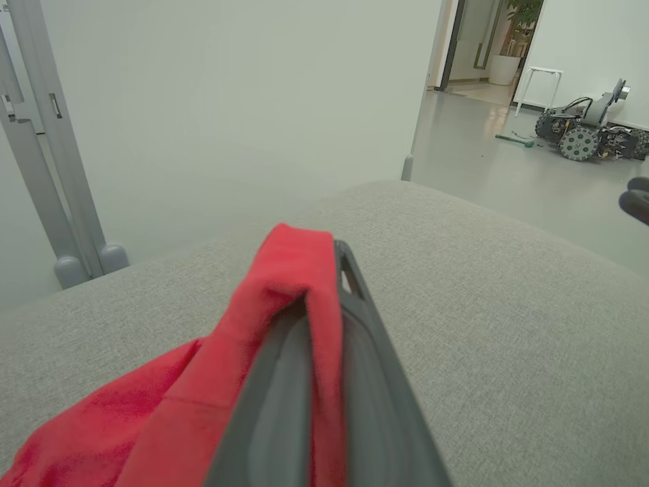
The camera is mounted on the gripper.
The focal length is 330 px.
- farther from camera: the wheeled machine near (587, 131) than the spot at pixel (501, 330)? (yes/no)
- yes
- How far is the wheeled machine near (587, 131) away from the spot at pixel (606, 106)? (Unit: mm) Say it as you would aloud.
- two hundred sixty-three millimetres
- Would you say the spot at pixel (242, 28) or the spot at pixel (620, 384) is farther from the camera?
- the spot at pixel (242, 28)
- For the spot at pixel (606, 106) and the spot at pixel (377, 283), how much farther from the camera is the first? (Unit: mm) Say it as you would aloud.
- two thousand two hundred twenty-nine millimetres
